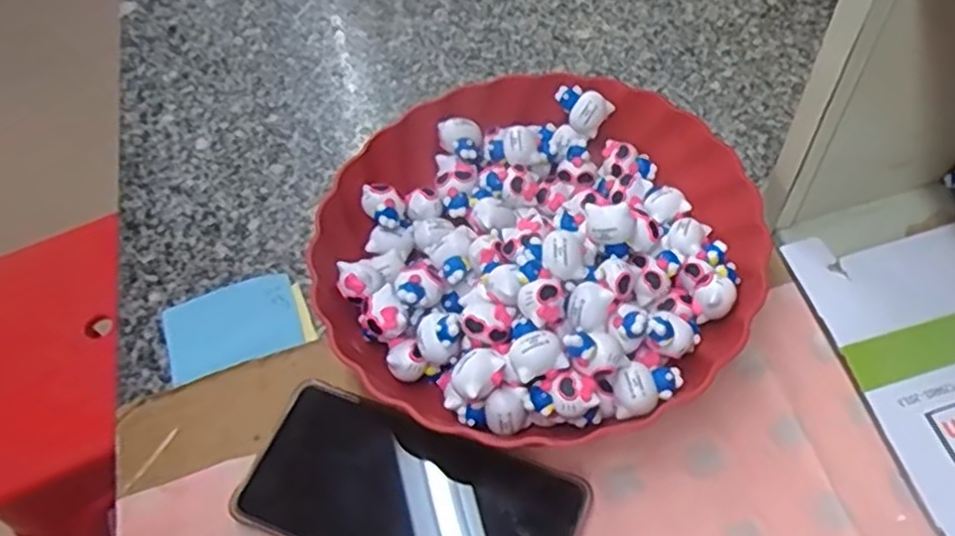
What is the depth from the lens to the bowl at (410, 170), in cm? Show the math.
Edges: (307, 259), (770, 259)
Actual size across the line of sight ~ 26.3 cm
Size in the image = 770 - 307 = 463 px
Focal length ~ 740 px
Depth = focal length * actual size / size in the image = 740 * 26.3 / 463 = 42.0 cm
